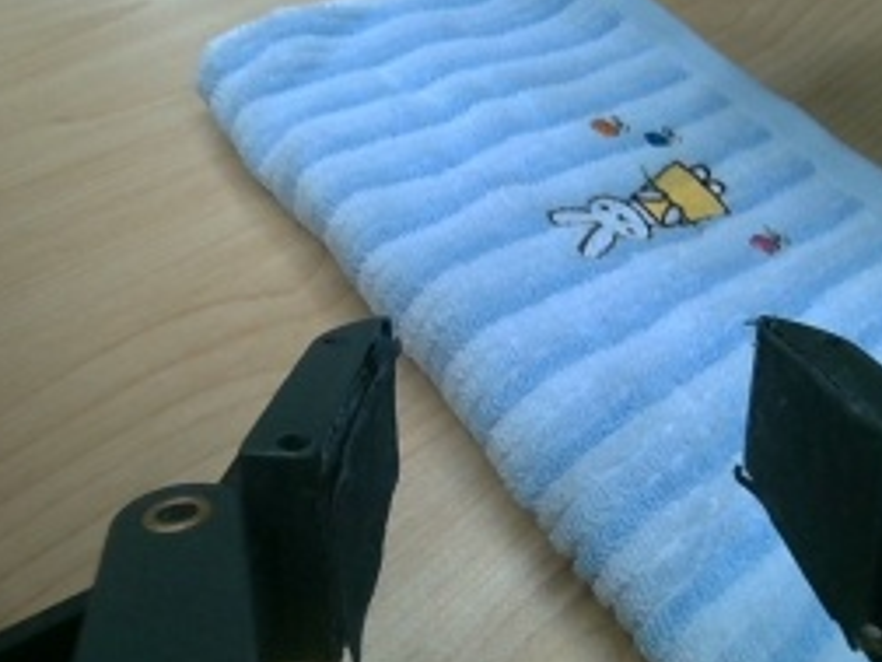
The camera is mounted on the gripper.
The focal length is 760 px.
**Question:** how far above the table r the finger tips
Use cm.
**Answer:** 6.5

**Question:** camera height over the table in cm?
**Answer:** 15.9

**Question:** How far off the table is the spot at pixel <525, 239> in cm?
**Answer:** 2.0

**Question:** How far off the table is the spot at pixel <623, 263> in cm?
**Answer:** 1.7

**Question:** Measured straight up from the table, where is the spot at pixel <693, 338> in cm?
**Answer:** 1.6

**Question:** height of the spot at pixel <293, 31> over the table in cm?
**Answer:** 2.2

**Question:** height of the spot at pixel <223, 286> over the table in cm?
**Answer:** 0.0

